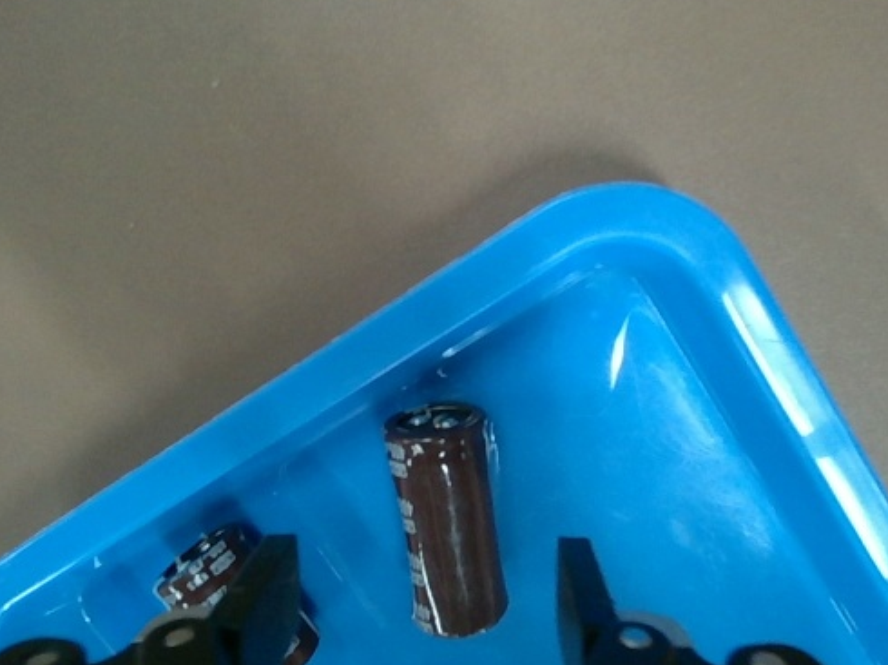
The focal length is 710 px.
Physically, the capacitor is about 0.065 metres in length.
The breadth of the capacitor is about 0.024 metres.
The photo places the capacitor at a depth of 0.189 metres.
